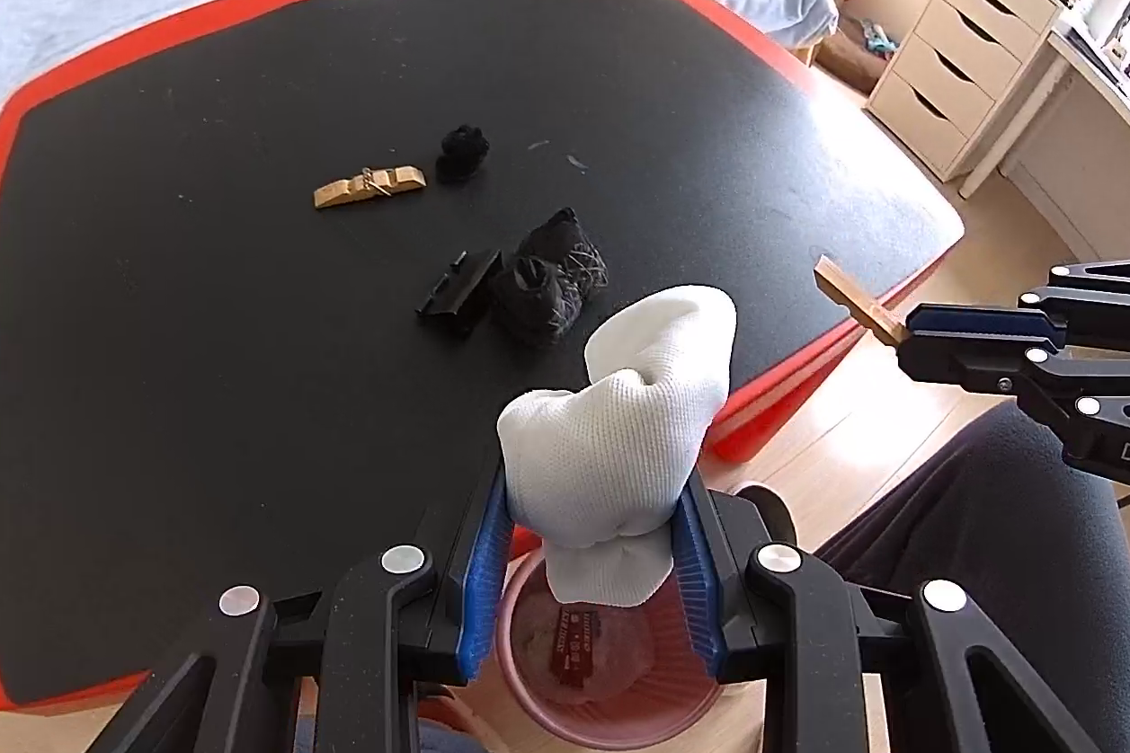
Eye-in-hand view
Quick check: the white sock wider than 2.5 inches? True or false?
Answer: false
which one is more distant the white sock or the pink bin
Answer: the pink bin
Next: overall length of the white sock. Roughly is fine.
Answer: about 3 inches
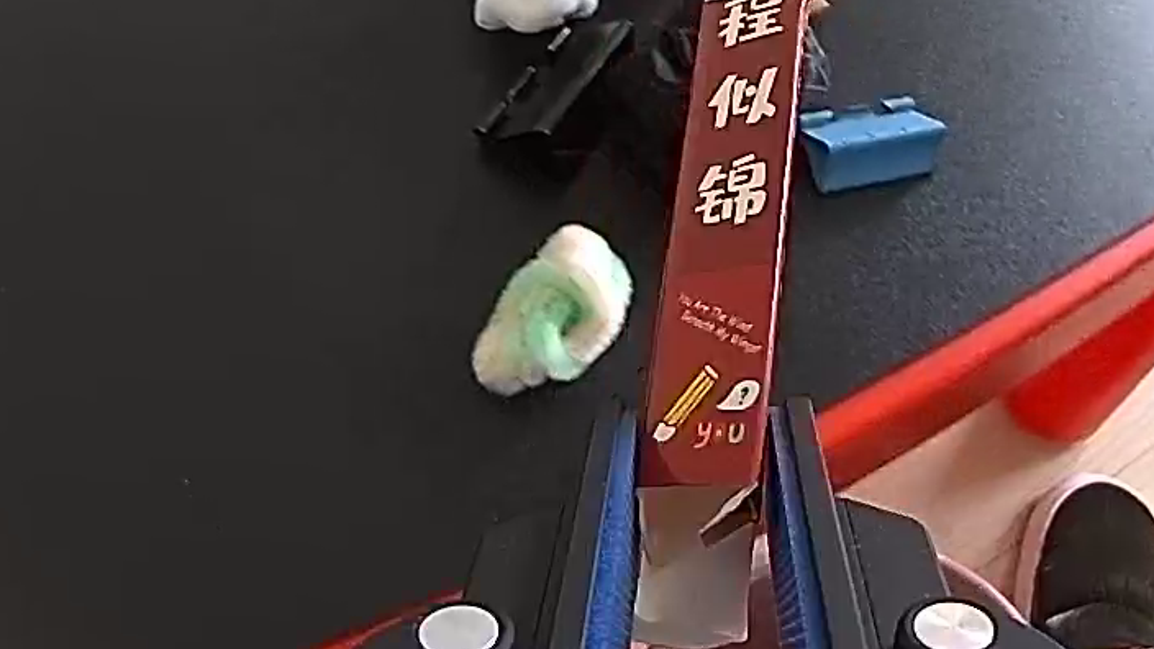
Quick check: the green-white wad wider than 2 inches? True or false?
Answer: false
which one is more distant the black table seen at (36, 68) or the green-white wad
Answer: the black table
